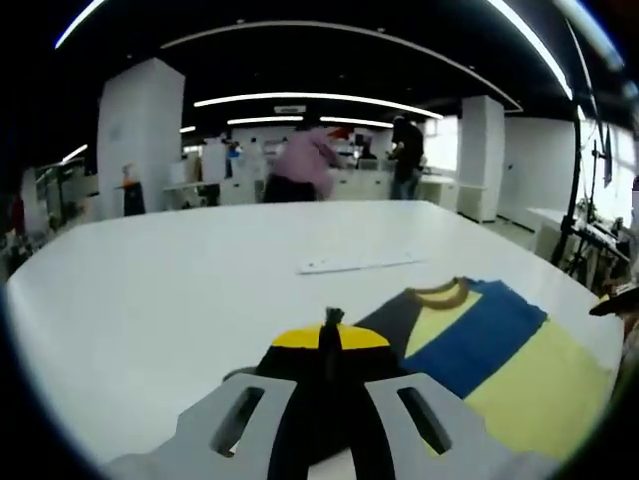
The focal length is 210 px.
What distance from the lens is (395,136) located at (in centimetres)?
221.8

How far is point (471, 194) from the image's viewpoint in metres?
3.386

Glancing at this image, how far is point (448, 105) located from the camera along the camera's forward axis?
12.696ft

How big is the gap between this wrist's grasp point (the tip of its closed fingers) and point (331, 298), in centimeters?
21.2

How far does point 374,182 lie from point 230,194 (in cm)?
164.5

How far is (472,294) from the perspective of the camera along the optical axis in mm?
309

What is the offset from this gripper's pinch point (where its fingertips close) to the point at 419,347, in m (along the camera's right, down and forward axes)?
(0.118, 0.090, 0.097)

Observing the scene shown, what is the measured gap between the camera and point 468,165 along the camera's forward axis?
3.589 metres

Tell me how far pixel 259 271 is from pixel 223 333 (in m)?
0.169

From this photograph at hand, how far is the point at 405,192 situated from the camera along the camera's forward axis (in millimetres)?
2297

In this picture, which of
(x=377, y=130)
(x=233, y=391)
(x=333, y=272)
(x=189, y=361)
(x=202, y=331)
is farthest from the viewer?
(x=377, y=130)

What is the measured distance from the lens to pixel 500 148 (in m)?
3.014

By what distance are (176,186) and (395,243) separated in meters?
2.391

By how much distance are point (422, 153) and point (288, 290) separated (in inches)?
94.44

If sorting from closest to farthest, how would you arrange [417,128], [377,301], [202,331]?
[202,331] → [377,301] → [417,128]

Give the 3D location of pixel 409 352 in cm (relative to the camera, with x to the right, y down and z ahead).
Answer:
(10.0, 14.2, 21.5)

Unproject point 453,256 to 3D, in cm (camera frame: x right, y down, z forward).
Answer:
(31.6, 5.3, 46.4)

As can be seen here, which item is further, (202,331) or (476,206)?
(476,206)

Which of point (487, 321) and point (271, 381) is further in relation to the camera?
point (487, 321)

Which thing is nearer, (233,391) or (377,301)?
(233,391)

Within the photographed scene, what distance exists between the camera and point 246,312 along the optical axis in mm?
288

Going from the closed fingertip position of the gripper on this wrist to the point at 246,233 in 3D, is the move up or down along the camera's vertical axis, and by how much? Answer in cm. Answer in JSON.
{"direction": "up", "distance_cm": 5.5}

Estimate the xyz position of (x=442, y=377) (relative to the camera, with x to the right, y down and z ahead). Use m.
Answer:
(0.128, 0.158, 0.170)

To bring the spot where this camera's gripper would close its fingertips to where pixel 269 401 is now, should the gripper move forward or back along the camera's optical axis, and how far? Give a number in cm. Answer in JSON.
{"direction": "back", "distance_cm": 7.7}

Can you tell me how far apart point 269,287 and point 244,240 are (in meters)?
0.234

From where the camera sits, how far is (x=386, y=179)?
243.9 centimetres

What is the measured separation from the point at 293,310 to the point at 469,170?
15.407 feet
